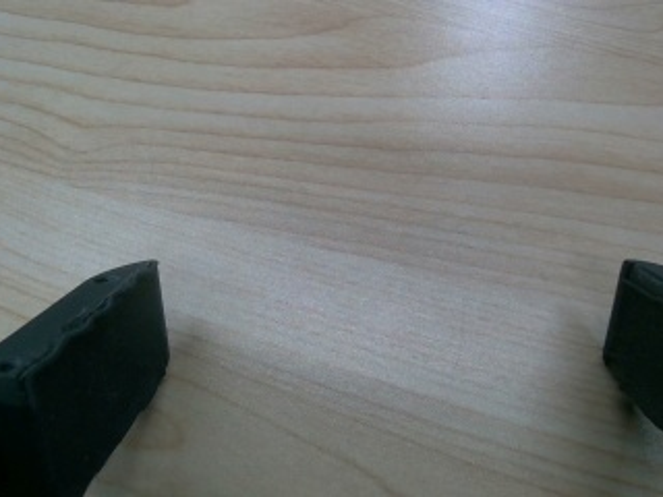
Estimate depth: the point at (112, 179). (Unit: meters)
approx. 0.120 meters
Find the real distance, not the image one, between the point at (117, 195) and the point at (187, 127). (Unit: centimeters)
approx. 2.7 centimeters
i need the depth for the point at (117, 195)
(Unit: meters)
approx. 0.117 meters
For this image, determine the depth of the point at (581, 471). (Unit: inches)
approx. 3.4 inches
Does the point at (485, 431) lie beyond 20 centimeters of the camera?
no
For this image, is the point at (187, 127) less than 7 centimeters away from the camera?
no
